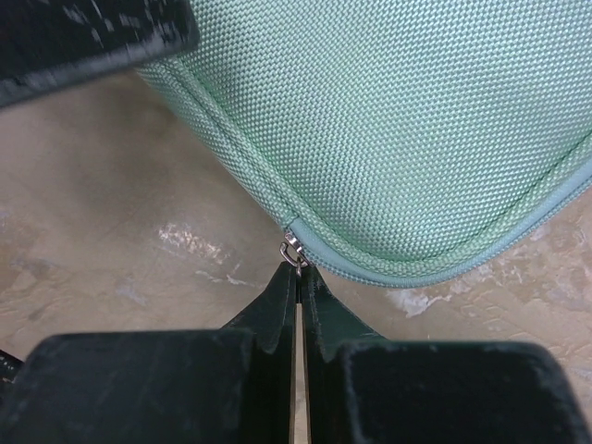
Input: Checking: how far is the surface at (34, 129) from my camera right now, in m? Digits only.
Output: 0.21
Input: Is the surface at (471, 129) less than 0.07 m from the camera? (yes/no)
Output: no
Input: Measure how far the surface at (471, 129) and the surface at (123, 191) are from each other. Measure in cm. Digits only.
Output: 18
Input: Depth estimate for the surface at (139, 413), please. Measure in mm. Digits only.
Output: 30
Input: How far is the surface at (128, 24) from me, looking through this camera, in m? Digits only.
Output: 0.07
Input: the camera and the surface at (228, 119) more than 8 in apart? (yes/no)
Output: no
